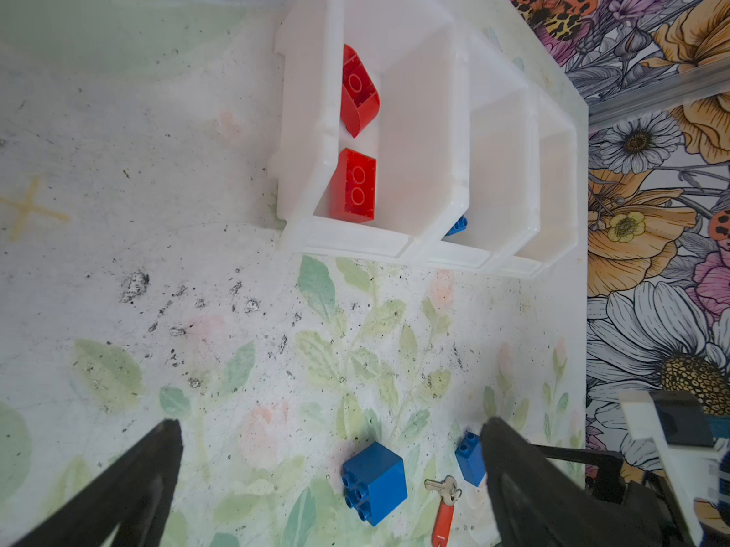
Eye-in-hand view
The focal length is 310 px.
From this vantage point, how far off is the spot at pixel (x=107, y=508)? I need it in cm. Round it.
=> 6 cm.
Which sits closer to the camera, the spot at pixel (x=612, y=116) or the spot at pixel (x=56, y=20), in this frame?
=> The spot at pixel (x=56, y=20).
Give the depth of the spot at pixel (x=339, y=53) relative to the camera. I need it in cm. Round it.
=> 16 cm.
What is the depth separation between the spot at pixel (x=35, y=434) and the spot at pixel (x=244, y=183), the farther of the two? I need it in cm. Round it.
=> 7 cm.
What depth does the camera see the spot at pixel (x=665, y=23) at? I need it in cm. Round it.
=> 54 cm.
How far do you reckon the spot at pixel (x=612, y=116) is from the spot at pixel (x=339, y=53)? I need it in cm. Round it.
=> 80 cm.
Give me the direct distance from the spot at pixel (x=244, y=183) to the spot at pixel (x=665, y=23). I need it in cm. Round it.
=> 73 cm.
